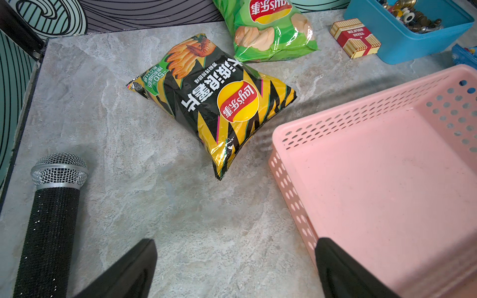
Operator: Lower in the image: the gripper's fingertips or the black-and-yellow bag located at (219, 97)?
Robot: The gripper's fingertips are lower in the image.
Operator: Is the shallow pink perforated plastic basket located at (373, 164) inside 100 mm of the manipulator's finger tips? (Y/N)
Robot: N
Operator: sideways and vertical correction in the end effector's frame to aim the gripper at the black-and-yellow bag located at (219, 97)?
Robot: The alignment correction needed for the black-and-yellow bag located at (219, 97) in the gripper frame is 21 mm to the left and 47 mm up.
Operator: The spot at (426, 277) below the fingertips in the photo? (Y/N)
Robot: Y.
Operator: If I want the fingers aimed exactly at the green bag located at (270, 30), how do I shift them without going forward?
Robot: Move 61 mm to the right and 133 mm up to align with the green bag located at (270, 30).
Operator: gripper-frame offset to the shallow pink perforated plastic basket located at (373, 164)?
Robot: Using the gripper's own axes, the move from the fingertips to the shallow pink perforated plastic basket located at (373, 164) is 221 mm to the right, 49 mm down and 167 mm forward.
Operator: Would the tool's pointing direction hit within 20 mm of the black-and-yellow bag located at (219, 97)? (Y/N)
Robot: N
